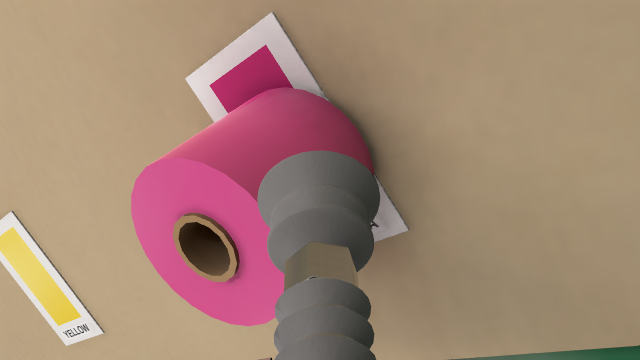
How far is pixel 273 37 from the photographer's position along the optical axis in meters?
0.279

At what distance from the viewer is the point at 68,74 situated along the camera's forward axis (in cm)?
36.4

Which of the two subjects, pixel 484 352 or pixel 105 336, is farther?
pixel 105 336

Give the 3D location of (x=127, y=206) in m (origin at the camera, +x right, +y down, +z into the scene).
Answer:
(-0.125, 0.017, 0.398)

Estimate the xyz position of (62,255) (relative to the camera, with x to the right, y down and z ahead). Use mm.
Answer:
(-197, 58, 469)

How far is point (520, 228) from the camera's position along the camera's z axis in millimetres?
265

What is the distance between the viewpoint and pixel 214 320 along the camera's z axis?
411 millimetres

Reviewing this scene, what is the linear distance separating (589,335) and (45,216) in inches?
14.69

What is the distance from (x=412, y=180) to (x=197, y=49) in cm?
12.5

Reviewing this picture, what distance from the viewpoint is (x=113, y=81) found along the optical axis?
0.347m

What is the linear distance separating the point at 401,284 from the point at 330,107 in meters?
0.101

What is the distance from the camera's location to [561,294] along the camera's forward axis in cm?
27.1

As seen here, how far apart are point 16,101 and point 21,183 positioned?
2.88 inches

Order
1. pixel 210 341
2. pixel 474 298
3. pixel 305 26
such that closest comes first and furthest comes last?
pixel 305 26 → pixel 474 298 → pixel 210 341

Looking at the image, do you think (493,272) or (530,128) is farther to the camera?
(493,272)

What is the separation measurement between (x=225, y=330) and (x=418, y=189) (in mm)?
194

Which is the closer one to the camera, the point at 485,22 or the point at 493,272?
the point at 485,22

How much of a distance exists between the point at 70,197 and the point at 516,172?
0.308 meters

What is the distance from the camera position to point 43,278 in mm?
498

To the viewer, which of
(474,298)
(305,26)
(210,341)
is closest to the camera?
(305,26)

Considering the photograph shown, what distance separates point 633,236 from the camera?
9.54 inches

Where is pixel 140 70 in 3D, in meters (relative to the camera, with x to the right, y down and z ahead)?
(-0.098, -0.060, 0.333)

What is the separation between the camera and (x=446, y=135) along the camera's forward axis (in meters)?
0.261
